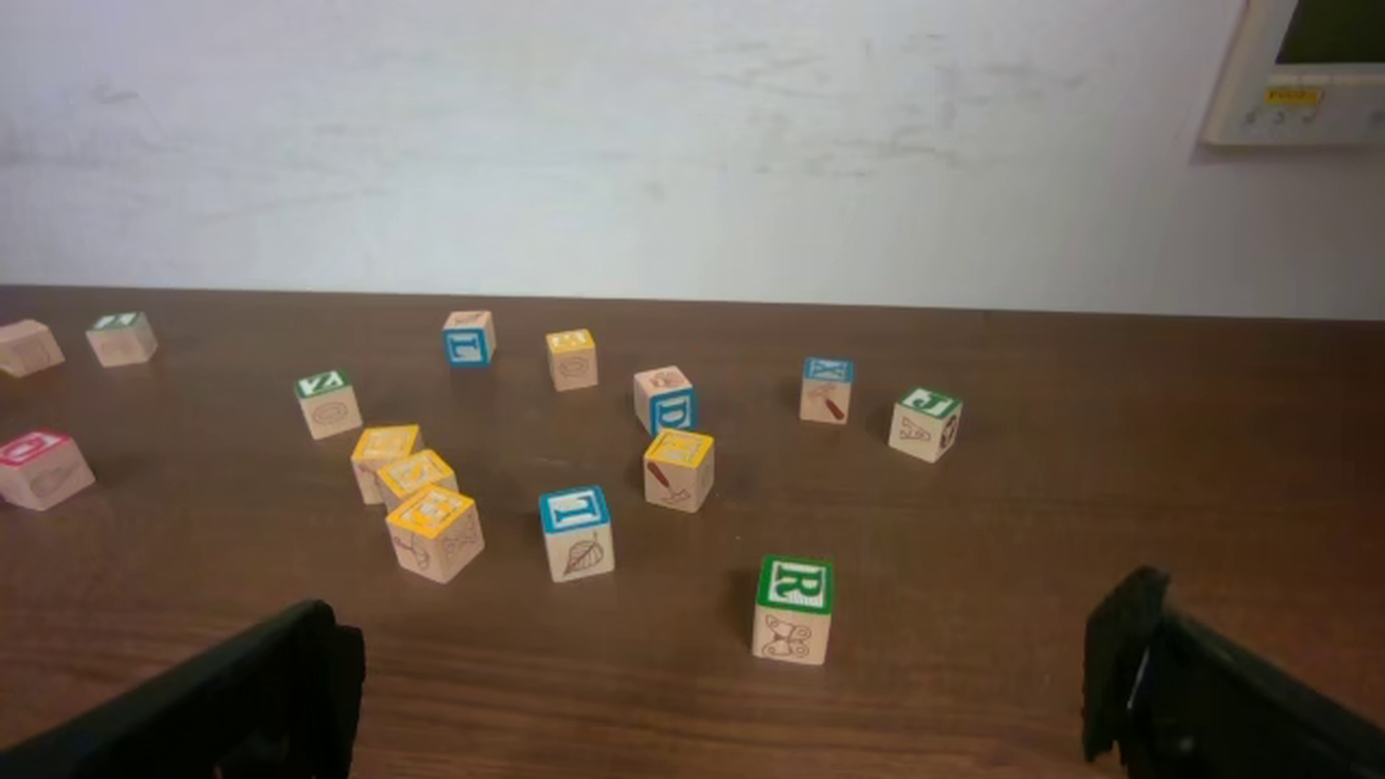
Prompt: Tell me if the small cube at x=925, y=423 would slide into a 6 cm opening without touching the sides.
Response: Yes

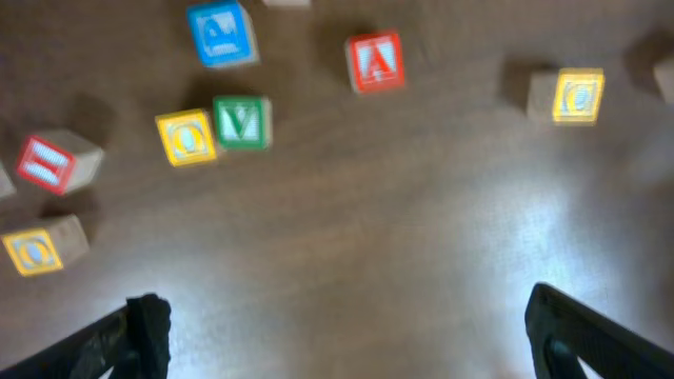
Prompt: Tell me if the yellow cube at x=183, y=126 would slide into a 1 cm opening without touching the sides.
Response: No

